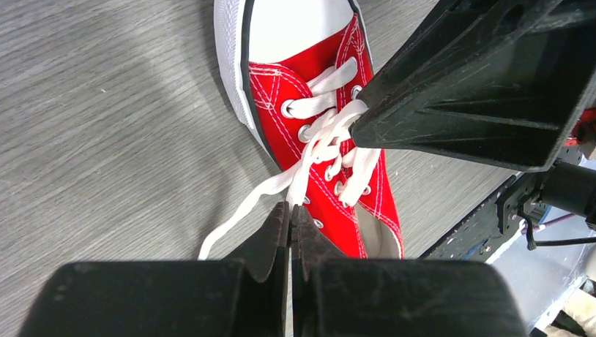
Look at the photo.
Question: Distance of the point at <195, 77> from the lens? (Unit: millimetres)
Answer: 175 millimetres

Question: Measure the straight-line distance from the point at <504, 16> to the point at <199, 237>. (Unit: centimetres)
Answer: 19.5 centimetres

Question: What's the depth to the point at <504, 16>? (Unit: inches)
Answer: 3.8 inches

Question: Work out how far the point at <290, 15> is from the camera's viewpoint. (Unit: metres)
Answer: 0.144 metres

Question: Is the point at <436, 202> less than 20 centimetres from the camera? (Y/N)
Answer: N

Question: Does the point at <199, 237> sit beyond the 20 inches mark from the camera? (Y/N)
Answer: N

